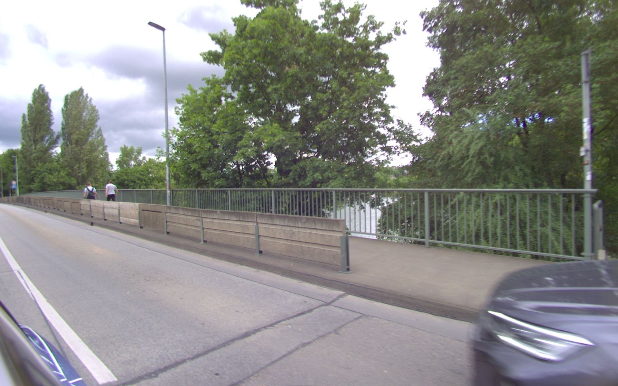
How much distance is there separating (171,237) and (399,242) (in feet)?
19.1

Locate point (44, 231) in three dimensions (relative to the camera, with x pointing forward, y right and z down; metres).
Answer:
(10.93, -8.84, 1.32)

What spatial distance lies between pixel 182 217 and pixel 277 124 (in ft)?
14.0

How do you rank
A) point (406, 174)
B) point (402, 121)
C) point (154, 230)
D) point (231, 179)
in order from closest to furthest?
point (154, 230) < point (402, 121) < point (231, 179) < point (406, 174)

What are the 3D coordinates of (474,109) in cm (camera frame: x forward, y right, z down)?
(870, 460, -217)

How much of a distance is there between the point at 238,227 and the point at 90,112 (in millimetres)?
91774

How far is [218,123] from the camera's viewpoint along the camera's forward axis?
39.7ft

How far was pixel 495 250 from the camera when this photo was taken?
7132 mm

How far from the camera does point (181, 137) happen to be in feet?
46.6

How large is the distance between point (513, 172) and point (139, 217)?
1099 cm

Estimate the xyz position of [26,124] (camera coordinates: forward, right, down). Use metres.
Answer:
(75.41, -65.16, -15.54)

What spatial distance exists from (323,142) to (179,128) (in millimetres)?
6485

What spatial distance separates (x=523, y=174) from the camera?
803 cm

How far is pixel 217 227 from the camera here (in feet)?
24.2

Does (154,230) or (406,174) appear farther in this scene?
(406,174)

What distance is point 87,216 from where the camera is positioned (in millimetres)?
14841

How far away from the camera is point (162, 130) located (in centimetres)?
1399

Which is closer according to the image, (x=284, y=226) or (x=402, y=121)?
(x=284, y=226)

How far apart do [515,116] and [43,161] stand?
97912 mm

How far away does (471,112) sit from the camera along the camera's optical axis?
862 cm

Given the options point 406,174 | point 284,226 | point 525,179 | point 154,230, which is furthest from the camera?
point 406,174

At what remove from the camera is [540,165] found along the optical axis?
796cm

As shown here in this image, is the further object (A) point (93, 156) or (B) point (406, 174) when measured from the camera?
(A) point (93, 156)
